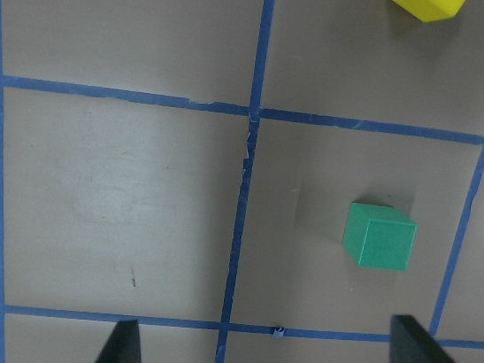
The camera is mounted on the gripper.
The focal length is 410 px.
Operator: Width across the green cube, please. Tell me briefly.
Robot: Measured across, the green cube comes to 2.6 inches.
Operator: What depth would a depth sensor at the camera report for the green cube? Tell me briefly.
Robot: The depth of the green cube is 15.1 inches.
